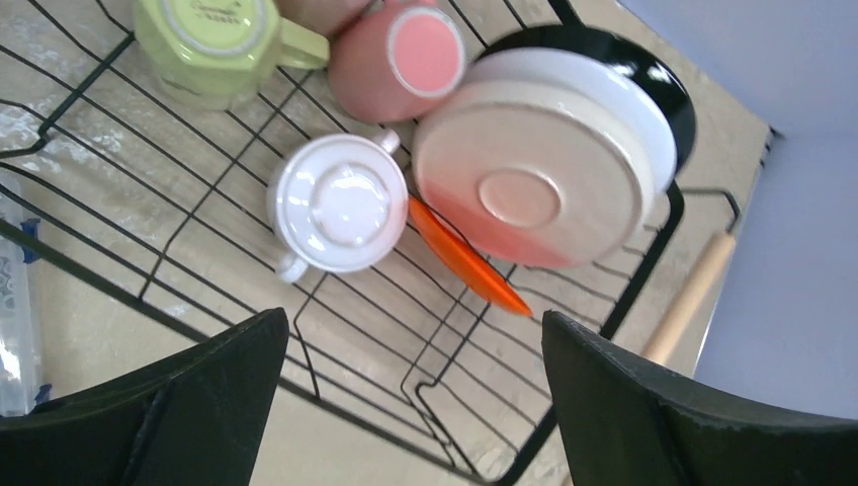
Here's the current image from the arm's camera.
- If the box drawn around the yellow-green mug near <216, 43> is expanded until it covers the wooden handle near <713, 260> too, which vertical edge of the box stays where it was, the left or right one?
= left
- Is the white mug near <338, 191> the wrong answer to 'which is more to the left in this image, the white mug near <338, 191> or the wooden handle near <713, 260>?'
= no
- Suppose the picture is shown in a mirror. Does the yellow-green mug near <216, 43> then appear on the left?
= no
